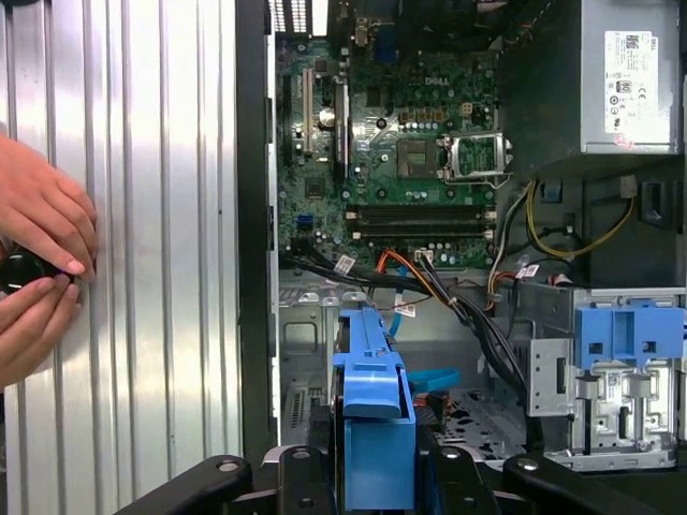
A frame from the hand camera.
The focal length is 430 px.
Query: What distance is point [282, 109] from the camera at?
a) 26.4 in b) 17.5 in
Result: b
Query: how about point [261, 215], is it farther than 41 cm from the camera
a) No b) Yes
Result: a
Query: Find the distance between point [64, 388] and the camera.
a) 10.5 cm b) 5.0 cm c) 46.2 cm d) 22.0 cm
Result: c
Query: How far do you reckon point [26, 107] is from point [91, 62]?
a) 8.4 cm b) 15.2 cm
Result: a
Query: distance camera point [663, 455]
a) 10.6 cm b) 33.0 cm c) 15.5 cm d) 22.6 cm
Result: b
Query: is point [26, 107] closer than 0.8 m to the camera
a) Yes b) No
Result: a
